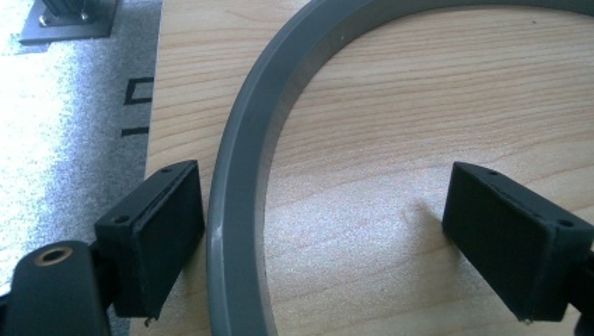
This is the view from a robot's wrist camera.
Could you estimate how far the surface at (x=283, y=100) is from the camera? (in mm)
Around 102 mm
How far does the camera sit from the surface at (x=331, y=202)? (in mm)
Around 107 mm
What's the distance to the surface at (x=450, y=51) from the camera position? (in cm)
Around 14.1 cm
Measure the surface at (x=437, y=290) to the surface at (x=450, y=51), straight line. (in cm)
Around 10.8 cm
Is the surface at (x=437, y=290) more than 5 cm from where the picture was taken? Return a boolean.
True
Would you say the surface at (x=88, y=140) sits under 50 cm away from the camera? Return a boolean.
False
